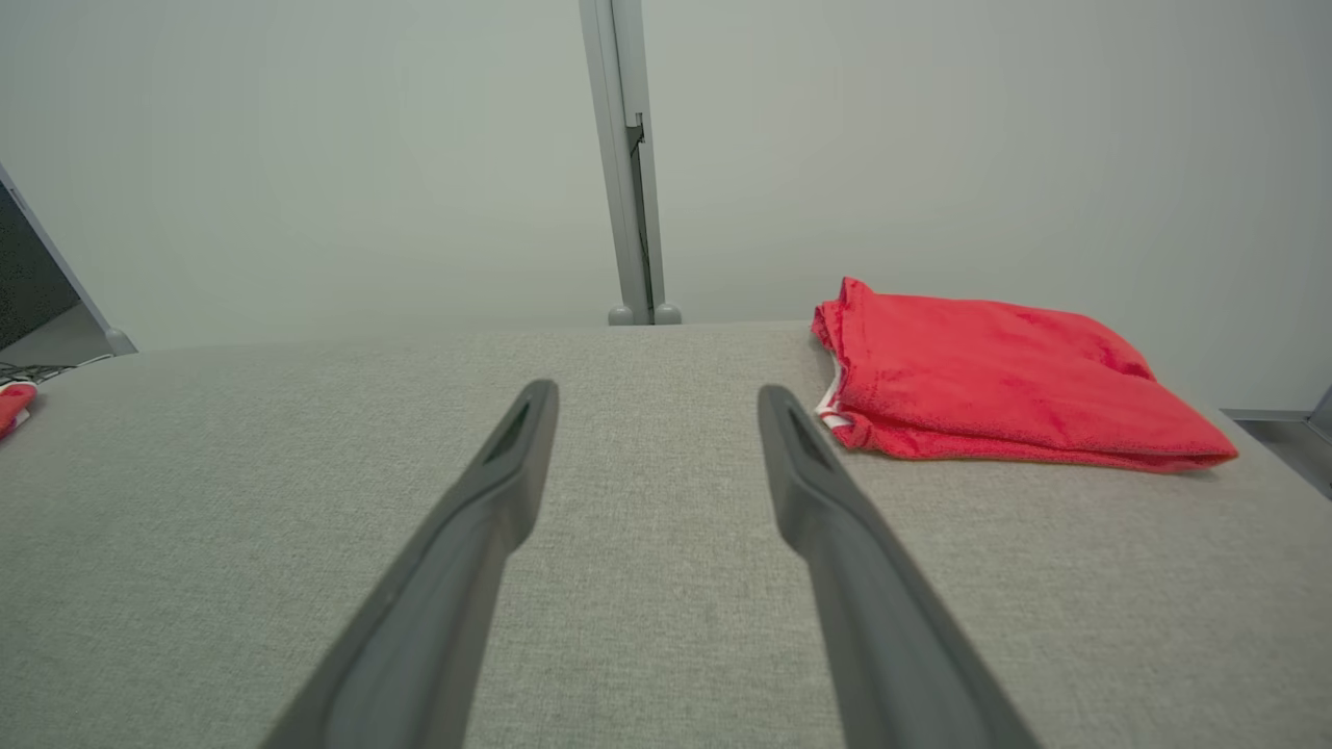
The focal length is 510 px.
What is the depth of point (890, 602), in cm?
6.3
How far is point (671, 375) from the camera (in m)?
0.371
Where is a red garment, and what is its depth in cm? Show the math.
Location: (1001, 381)
Edge pixels: (838, 362), (1208, 420)
Span in pixels = √((1208 - 838)² + (420 - 362)²) = 375 px
True span ≈ 20.0 cm
Depth = focal length × true span / span in pixels = 510 × 20.0 / 375 = 27.2 cm
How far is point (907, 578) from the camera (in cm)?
6.6
